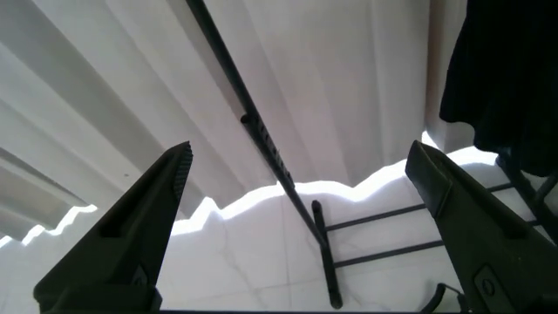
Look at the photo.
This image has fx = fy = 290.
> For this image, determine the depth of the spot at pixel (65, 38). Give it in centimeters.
Approximately 67.1 centimeters.
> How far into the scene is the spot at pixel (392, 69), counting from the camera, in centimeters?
Approximately 81.9 centimeters.
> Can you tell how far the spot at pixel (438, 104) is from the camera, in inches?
Approximately 37.5 inches.
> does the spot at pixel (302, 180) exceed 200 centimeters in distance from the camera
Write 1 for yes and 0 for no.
0
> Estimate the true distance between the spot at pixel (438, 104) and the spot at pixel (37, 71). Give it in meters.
Approximately 1.195 meters.
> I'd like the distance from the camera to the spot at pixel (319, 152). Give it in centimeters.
Approximately 106.6 centimeters.
